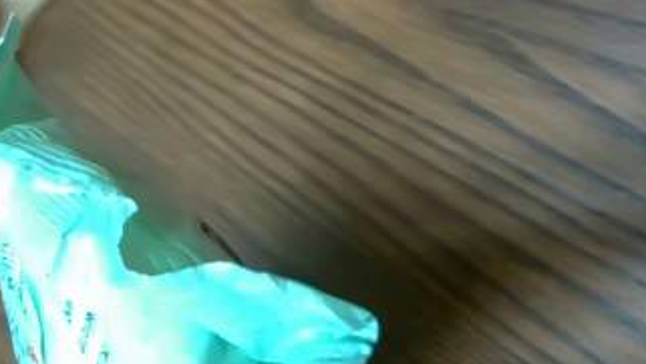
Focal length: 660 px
Can you tell me whether the spot at (101, 85) or the spot at (578, 17) is closer to the camera?
The spot at (578, 17) is nearer the lens.

I want to know how far the spot at (304, 177) is from the spot at (101, 85).
Somewhere around 8.8 centimeters.

In this picture, how far from the camera is the spot at (77, 282)?
I'd say 8.5 centimeters.

How far is the spot at (325, 284) to the spot at (141, 123)?
Around 8.3 centimeters.

